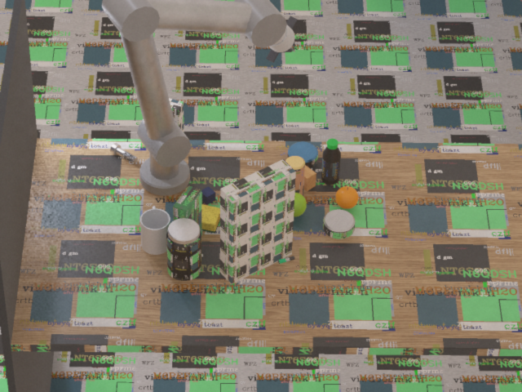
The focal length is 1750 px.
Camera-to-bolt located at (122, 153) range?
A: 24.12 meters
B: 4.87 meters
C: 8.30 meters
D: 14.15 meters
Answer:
B
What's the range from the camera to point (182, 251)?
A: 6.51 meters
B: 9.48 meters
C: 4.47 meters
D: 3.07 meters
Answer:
C
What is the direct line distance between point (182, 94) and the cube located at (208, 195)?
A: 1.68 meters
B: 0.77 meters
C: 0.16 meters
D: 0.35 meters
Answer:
A
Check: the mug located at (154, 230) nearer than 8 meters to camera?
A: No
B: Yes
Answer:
B
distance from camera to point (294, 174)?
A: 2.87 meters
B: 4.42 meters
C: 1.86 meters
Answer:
B
